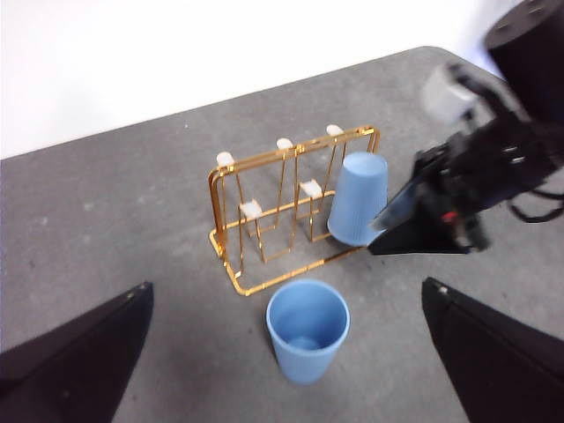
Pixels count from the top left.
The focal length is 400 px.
In the tool frame, what is the left/right and up/down move toward the blue cup at [308, 317]?
Move 0.9 in right and 8.1 in down.
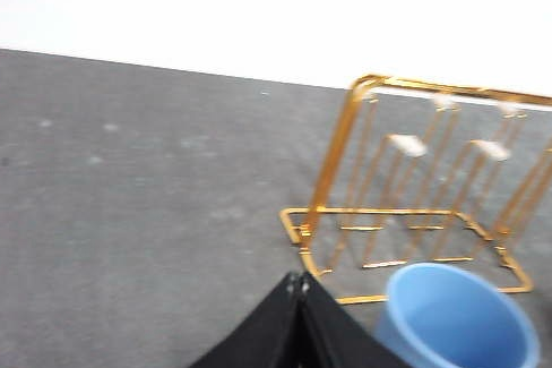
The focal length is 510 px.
In the tool frame, what is the left/right and up/down move toward the blue cup at [462, 332]?
Move 4.1 in right and 5.0 in down.
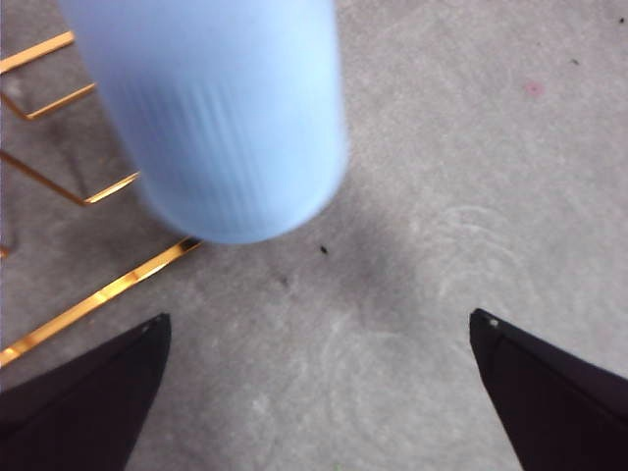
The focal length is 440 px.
In the tool frame, what is the left/right and up/down move toward the pale blue cup at [221, 95]?
Move 1.0 in left and 2.6 in up.
